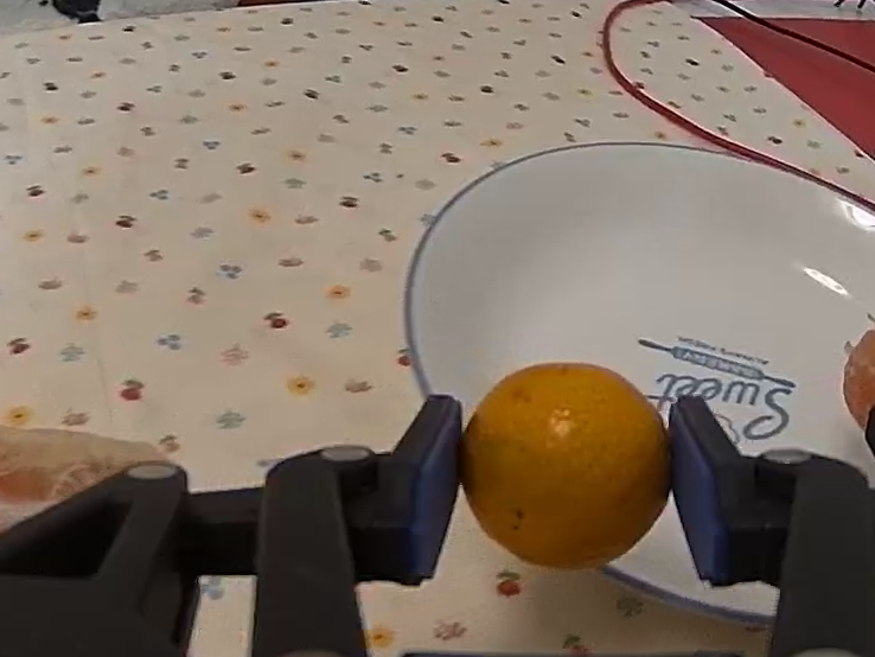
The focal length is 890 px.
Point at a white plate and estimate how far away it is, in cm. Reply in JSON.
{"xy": [709, 274], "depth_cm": 33.1}
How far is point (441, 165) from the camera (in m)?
0.38
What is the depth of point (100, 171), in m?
0.32
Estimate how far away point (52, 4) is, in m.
0.65
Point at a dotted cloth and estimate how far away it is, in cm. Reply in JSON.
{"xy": [163, 231], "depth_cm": 30.2}
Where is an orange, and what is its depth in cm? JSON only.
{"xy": [564, 451], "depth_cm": 13.4}
